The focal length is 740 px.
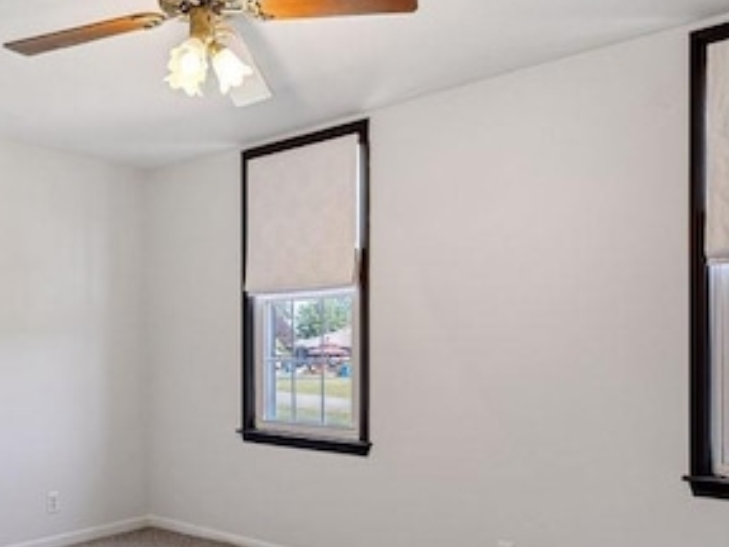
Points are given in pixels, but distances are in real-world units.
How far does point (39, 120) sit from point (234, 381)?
1836 millimetres

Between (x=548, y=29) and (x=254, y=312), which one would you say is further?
(x=254, y=312)

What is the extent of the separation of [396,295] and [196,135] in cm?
152

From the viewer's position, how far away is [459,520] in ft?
11.3

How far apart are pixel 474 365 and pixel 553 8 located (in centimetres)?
150

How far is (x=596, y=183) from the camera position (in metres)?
3.24

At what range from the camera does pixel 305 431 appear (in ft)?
13.7

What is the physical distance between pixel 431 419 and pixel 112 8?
224cm

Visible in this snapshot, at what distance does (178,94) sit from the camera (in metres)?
3.60

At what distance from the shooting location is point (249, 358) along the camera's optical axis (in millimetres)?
4403

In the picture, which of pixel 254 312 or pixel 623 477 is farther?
pixel 254 312

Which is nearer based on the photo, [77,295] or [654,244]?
[654,244]

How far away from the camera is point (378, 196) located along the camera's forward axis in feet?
12.7

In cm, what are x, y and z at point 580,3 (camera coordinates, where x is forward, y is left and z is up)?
(290, -75, 95)

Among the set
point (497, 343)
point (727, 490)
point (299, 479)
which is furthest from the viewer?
point (299, 479)

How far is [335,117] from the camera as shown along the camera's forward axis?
4.05 m

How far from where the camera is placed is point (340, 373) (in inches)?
161

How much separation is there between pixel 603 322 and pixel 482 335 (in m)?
0.54

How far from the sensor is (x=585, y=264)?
324 centimetres

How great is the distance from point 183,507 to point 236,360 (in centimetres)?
107

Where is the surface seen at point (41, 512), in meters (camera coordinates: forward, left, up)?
(4.09, 1.94, -1.44)

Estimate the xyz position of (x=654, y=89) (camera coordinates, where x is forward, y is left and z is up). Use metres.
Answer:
(3.15, -1.11, 0.69)

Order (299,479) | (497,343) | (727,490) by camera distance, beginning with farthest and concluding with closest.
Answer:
(299,479) → (497,343) → (727,490)
